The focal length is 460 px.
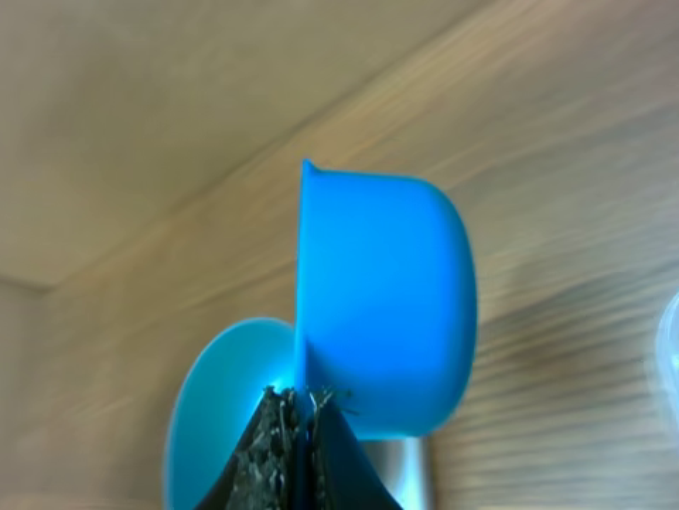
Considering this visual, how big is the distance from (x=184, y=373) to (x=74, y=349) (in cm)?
35.4

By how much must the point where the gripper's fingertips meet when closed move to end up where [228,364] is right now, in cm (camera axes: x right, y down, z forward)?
(-7.5, 4.6, 23.8)

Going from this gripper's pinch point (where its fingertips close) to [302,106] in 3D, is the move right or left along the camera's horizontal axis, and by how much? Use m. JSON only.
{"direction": "left", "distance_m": 0.034}

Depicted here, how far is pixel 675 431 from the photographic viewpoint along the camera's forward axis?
0.234 metres

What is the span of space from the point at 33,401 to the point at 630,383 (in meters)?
0.914

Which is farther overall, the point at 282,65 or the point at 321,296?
the point at 282,65

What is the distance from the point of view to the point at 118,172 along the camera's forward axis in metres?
0.564

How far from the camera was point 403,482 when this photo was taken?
0.287 metres

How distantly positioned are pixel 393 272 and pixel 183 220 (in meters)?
0.572

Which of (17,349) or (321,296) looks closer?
(321,296)

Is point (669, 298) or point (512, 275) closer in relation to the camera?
point (669, 298)

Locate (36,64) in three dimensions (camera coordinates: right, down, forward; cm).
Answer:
(-28.6, -18.0, 41.1)

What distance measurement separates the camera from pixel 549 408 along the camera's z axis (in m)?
0.271

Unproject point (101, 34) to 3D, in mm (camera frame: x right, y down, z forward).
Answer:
(-211, -195, 389)

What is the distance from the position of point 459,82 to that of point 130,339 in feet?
1.725

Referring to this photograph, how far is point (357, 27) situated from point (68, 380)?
0.686 m

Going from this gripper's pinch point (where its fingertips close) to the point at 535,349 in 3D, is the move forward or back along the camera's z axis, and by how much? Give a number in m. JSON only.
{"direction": "forward", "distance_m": 0.190}

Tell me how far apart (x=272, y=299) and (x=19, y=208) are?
44.6 centimetres

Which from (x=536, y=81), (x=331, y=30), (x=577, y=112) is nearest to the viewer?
(x=577, y=112)

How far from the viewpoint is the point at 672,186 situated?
10.44 inches

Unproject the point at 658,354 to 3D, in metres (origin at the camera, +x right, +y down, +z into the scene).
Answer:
(0.164, 0.052, 0.246)

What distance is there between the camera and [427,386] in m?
0.101

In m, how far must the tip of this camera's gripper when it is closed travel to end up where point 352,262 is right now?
0.035

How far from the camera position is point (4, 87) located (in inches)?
16.99

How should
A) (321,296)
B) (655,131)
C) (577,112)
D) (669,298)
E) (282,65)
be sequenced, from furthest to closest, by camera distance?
(282,65), (577,112), (655,131), (669,298), (321,296)

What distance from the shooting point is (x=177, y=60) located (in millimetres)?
421

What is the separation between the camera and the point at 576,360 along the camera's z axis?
26.9 centimetres
